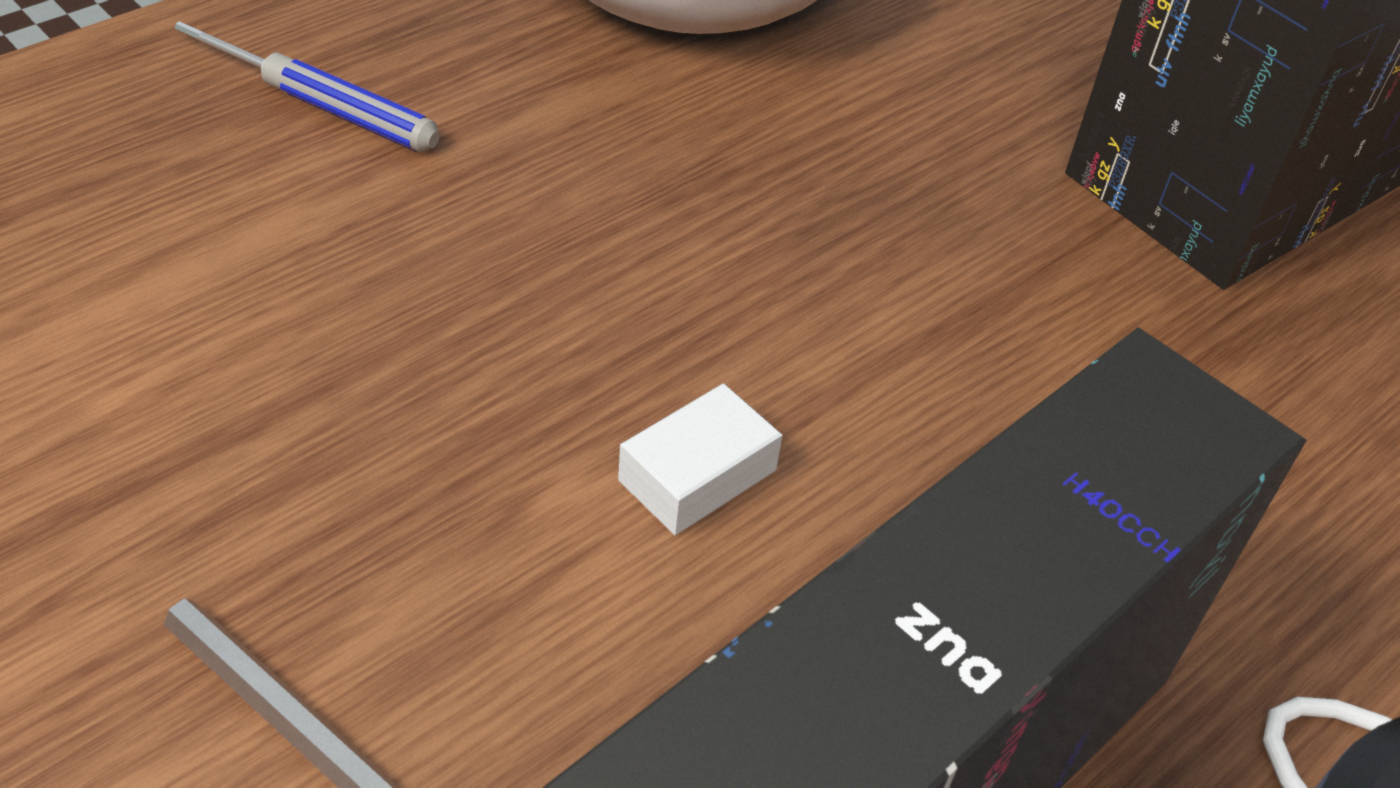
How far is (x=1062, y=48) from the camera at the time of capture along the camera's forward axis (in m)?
0.502

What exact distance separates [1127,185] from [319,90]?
0.243m

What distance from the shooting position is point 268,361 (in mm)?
375

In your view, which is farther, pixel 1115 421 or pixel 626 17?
pixel 626 17

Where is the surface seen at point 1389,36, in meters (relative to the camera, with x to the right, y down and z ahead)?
(0.178, -0.092, 0.378)

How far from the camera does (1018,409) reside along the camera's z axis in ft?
1.260

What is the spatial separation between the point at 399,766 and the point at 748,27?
27.1 centimetres

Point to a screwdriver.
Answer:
[334, 95]

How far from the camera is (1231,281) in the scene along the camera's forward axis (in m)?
0.421

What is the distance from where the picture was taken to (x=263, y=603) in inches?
12.83

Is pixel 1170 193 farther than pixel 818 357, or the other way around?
pixel 1170 193

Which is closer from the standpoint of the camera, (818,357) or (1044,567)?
(1044,567)

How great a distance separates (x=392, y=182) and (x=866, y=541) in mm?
234

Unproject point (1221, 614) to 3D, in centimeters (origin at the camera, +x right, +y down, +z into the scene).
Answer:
(12.3, 5.2, 34.4)

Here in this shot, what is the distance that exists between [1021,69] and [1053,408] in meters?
0.254

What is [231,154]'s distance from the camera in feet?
1.410

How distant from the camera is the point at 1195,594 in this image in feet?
0.926

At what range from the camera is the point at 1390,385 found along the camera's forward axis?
401 millimetres
